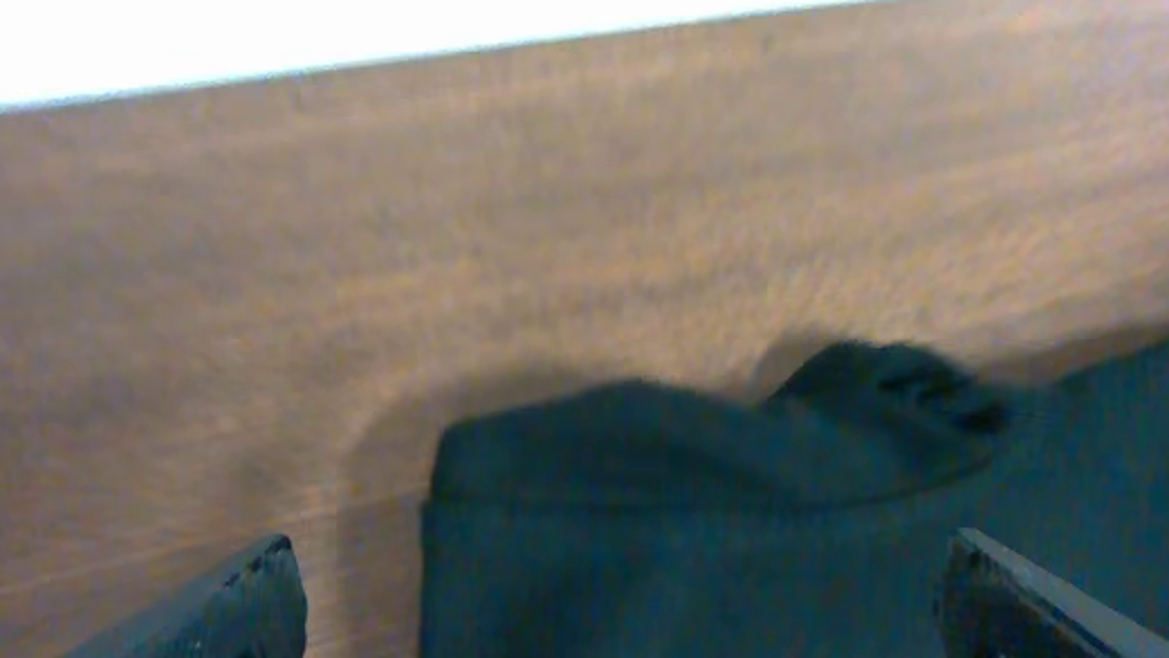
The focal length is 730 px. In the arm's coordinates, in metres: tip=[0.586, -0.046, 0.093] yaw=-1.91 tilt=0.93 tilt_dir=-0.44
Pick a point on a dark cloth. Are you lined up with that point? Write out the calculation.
Dark cloth: at (685, 540)
Spot straight below the gripper: (568, 621)
Offset right in the image ≈ 0.030 m
Offset up in the image ≈ 0.020 m
Image right, in the arm's axes = (cos(yaw), sin(yaw)) = (cos(-1.91), sin(-1.91)) = (-0.333, -0.943)
Image up, in the arm's axes = (-sin(yaw), cos(yaw)) = (0.943, -0.333)
Move = offset right * image right + offset up * image up = 0.030 * (-0.333, -0.943) + 0.020 * (0.943, -0.333) = (0.009, -0.035) m
New position = tip + move = (0.586, -0.046) + (0.009, -0.035) = (0.595, -0.081) m
Length of the move = sqrt(0.009^2 + (-0.035)^2) = 0.036 m
Lined up (within 0.02 m)? 0.036 >= 0.02, so no
